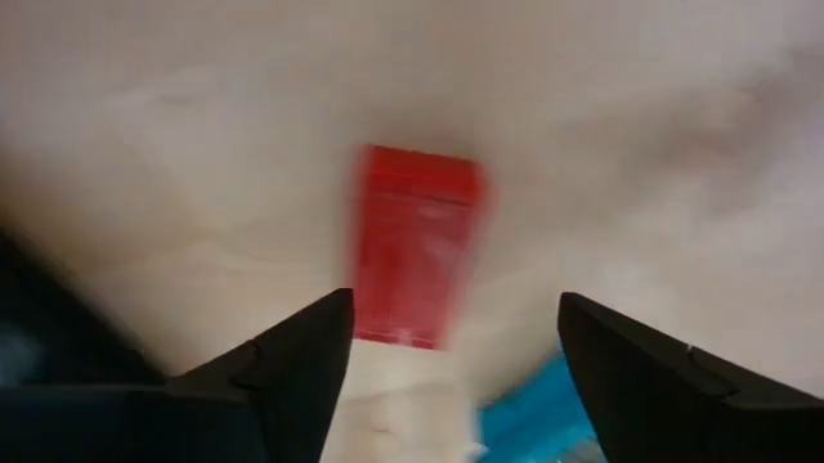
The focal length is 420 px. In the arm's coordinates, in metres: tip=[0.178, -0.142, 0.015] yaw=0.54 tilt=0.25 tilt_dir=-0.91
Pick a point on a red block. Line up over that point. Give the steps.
Red block: at (421, 188)
Spot straight below the gripper: (448, 266)
Gap right in the picture ≈ -0.007 m
Gap up in the picture ≈ 0.027 m
Picture right, in the arm's axes = (cos(yaw), sin(yaw)) = (cos(0.54), sin(0.54)) = (0.858, 0.514)
Picture up, in the arm's axes = (-sin(yaw), cos(yaw)) = (-0.514, 0.858)
Move = gap right × picture right + gap up × picture up = -0.007 × (0.858, 0.514) + 0.027 × (-0.514, 0.858) = (-0.020, 0.020) m
New position = tip + move = (0.178, -0.142) + (-0.020, 0.020) = (0.158, -0.122) m
Distance to move = √((-0.020)² + 0.020²) = 0.028 m
Lined up to begin with (within 0.02 m)? 0.028 ≥ 0.02, so no
